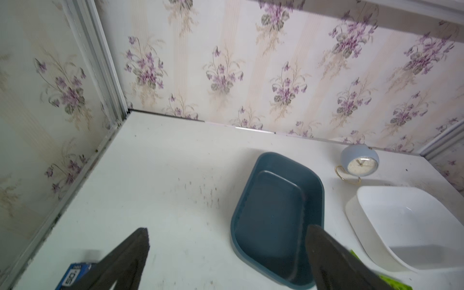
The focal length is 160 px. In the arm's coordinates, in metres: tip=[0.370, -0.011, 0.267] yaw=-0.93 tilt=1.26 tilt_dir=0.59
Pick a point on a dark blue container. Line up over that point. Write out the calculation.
Dark blue container: pixel (271, 215)
Spot straight below the gripper: below the image
Offset right in the image ≈ 0.139 m
Offset up in the image ≈ 0.125 m
Image right, in the arm's axes = (cos(yaw), sin(yaw)) = (cos(-0.93), sin(-0.93)) = (0.598, -0.802)
Image up, in the arm's axes = (-sin(yaw), cos(yaw)) = (0.802, 0.598)
Move = offset right × image right + offset up × image up = 0.139 × (0.598, -0.802) + 0.125 × (0.802, 0.598) = (0.183, -0.037) m
Target = tip + move = (0.370, -0.011) + (0.183, -0.037) = (0.553, -0.048) m
Length of the move = √(0.183² + (-0.037)²) = 0.187 m
Lined up to begin with (within 0.02 m)? 0.187 ≥ 0.02, so no
